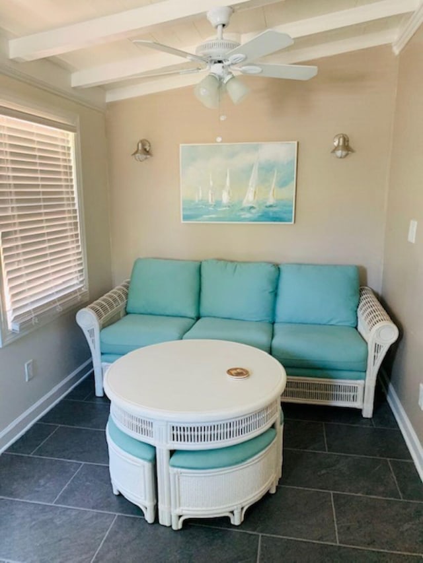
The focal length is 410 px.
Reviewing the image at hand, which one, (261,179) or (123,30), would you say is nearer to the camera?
(123,30)

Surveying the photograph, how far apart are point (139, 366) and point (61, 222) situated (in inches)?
55.0

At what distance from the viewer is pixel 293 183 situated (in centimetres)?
343

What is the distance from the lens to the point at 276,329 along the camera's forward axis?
122 inches

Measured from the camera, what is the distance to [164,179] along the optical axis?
3.67m

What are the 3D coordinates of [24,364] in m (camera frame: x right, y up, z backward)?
(-1.22, -0.54, -2.68)

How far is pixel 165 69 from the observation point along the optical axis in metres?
2.96

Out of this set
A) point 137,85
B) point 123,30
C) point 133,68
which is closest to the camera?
point 123,30

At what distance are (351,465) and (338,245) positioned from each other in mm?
1812

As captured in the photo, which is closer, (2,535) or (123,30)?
(2,535)

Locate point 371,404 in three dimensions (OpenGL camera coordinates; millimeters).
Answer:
(1087, -838, -2779)

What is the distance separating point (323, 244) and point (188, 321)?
1.33 m

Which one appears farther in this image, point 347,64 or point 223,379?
point 347,64

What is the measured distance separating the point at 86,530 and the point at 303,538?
99 centimetres

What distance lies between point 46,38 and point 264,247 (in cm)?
219

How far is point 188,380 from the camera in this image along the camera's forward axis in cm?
208

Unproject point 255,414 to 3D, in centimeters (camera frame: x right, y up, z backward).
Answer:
(20, -60, -186)

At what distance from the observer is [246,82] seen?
3.36m

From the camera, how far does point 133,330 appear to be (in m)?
3.04

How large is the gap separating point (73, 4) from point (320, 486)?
2.81 meters

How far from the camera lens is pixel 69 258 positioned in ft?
10.3

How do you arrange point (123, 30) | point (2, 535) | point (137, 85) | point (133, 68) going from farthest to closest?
1. point (137, 85)
2. point (133, 68)
3. point (123, 30)
4. point (2, 535)

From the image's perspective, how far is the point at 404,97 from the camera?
296cm
